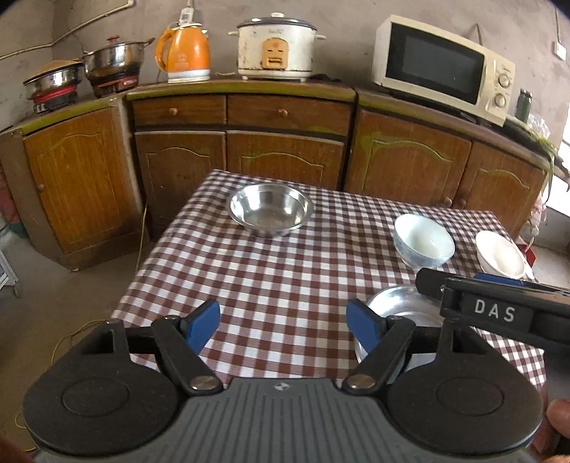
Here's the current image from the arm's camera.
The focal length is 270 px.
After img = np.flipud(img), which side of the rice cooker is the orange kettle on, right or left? Left
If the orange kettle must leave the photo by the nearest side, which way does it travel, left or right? Left
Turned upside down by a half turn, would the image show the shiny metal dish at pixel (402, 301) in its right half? No
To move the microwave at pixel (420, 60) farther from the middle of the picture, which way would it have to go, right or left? Right
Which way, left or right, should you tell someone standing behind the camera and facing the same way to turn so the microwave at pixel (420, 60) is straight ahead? Right
